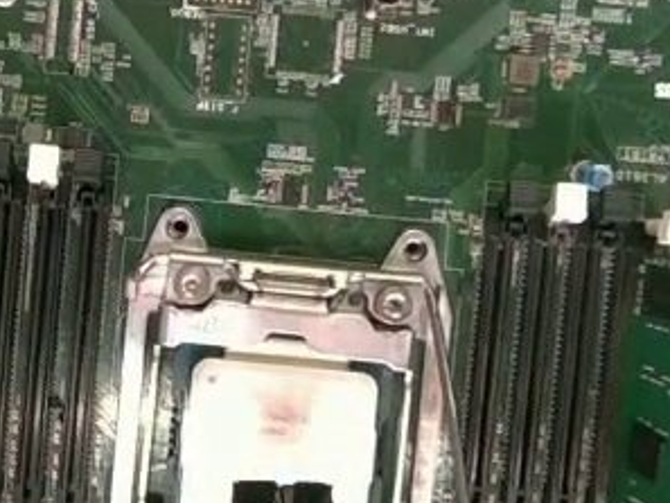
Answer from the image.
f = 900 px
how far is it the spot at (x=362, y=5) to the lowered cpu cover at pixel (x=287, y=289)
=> 69 millimeters.
